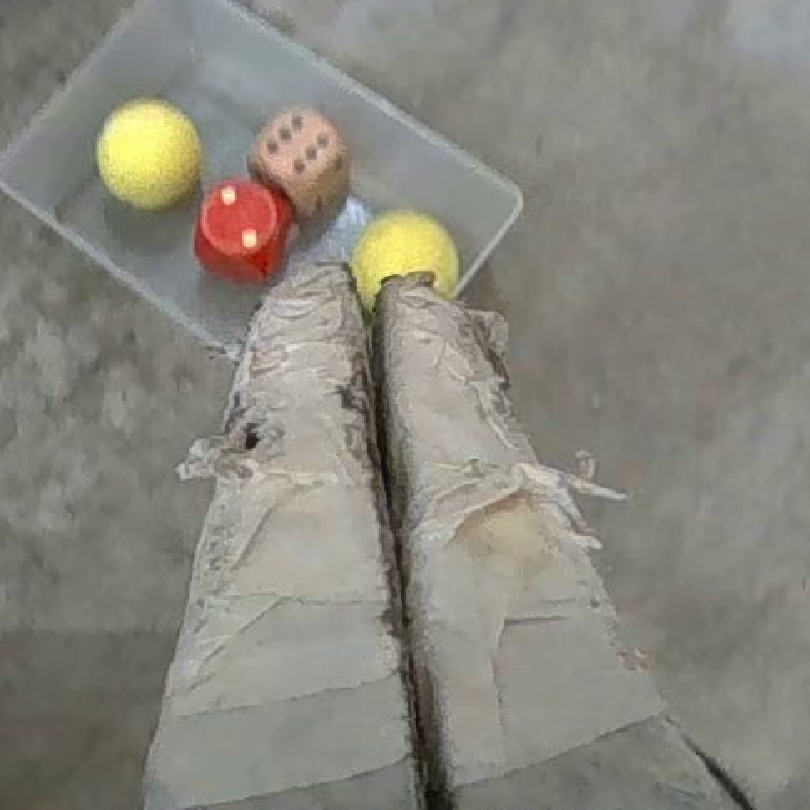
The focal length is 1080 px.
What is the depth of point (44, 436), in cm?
66.6
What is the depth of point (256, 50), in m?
0.71
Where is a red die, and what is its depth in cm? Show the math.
Position in the image: (243, 227)
Opposite edges: (230, 277), (255, 180)
Size in the image = √((255 − 230)² + (277 − 180)²) = 100 px
True size ≈ 6.0 cm
Distance from the camera = focal length × true size ÷ size in the image = 1080 × 6.0 ÷ 100 = 64.8 cm
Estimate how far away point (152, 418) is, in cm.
66.4
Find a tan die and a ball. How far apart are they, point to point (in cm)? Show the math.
Tan die: pixel (303, 156), depth ≈ 64.6 cm
Ball: pixel (146, 139), depth ≈ 65.0 cm
Gap in the image plane ≈ 9.5 cm
Depth gap = 65.0 − 64.6 = 0.4 cm
Total distance = √(gap in the image plane² + depth gap²) = √(9.5² + 0.4²) = 9.5 cm
